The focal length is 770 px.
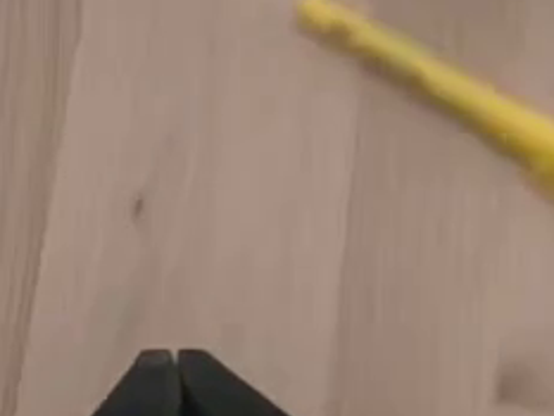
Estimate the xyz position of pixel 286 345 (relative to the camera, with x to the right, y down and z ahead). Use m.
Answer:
(0.002, 0.041, 0.234)

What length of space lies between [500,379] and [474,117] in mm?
77

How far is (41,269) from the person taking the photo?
0.24 meters

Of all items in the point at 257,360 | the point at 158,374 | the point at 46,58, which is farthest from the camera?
the point at 46,58

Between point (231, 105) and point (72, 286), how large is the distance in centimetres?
7.7

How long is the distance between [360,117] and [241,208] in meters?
0.05

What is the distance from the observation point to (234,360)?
23.2cm

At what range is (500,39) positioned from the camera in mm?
257

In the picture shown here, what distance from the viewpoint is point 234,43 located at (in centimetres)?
25.5

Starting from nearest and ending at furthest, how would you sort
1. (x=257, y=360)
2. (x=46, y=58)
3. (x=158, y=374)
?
(x=158, y=374), (x=257, y=360), (x=46, y=58)

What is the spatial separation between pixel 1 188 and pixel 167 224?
5.7cm

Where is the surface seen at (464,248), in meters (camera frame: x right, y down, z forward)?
(0.053, 0.012, 0.242)

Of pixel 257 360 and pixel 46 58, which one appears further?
pixel 46 58

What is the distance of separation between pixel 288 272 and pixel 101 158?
0.230ft

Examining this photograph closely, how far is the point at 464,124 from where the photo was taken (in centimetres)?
25.0

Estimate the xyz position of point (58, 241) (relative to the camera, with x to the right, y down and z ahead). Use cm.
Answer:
(-7.0, 1.0, 23.8)

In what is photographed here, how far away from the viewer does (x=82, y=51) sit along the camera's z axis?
25.3cm

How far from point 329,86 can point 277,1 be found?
0.111ft

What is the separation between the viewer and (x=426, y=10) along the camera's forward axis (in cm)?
25.9

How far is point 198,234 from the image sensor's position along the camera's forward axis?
0.24 meters

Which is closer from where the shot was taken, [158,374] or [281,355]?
[158,374]

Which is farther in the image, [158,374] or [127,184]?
[127,184]

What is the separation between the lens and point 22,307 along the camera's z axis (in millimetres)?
233
